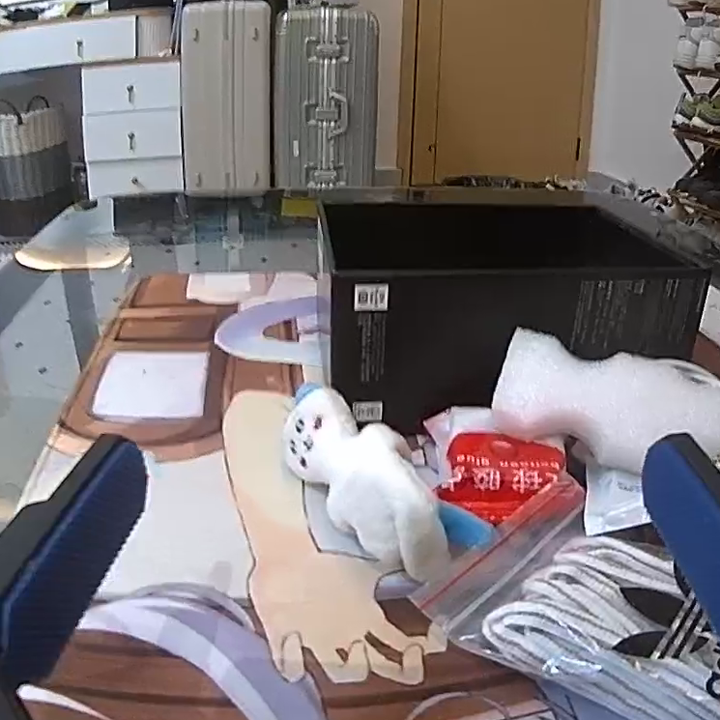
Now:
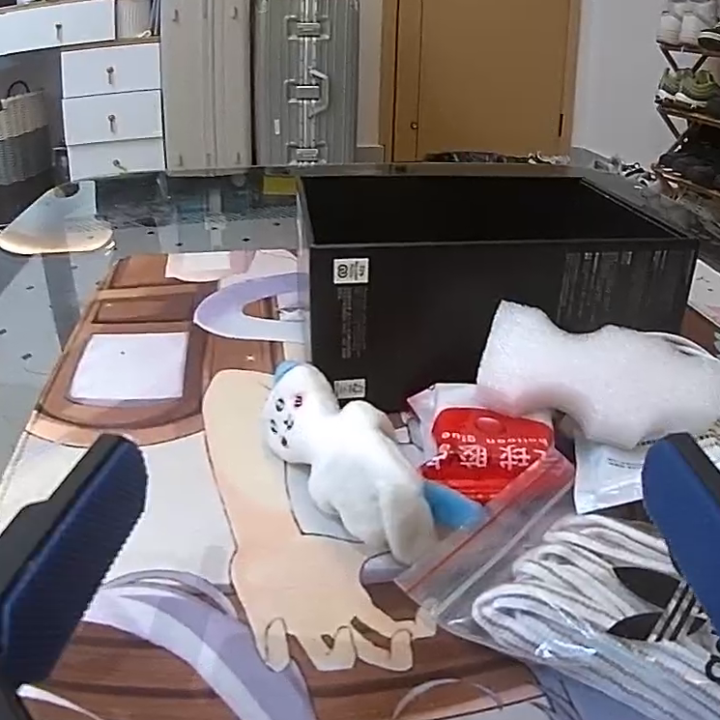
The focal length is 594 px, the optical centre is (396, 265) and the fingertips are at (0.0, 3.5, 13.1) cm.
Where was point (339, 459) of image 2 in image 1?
[356, 480]
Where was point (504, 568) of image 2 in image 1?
[514, 587]
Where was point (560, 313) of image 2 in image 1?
[573, 340]
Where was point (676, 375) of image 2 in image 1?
[685, 401]
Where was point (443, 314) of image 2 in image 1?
[459, 340]
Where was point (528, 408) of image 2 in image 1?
[541, 433]
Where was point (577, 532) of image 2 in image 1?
[586, 554]
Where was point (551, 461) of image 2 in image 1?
[562, 484]
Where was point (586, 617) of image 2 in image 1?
[592, 634]
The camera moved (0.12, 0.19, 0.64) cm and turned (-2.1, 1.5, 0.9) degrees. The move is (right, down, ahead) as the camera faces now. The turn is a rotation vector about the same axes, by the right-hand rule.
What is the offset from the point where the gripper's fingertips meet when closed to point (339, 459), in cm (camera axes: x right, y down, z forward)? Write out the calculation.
Same point in image 1: (356, 480)
Lens distortion: small
With the camera's turn undone = (356, 480) rotated by (2.1, -1.5, -0.9) degrees = (344, 457)
Shift in x = 344 − 339 = 5 px, too small to triangulate
Estimated depth ≈ 17.3 cm
Right of the camera ≈ -1.7 cm
Down from the camera ≈ 5.9 cm
From the fingertips = (right, down, depth) − fingertips = (-1.7, 5.9, 17.3) − (0.0, 3.5, 13.1) = (-1.7, 2.4, 4.2) cm
Between the fingers? no
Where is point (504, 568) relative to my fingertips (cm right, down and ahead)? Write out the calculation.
Same point in image 1: (514, 587)
Lens distortion: too large to triangulate
Estimated depth ≈ 15.3 cm
Right of the camera ≈ 3.1 cm
Down from the camera ≈ 8.7 cm
From the fingertips = (right, down, depth) − fingertips = (3.1, 8.7, 15.3) − (0.0, 3.5, 13.1) = (3.1, 5.2, 2.2) cm
Between the fingers? no
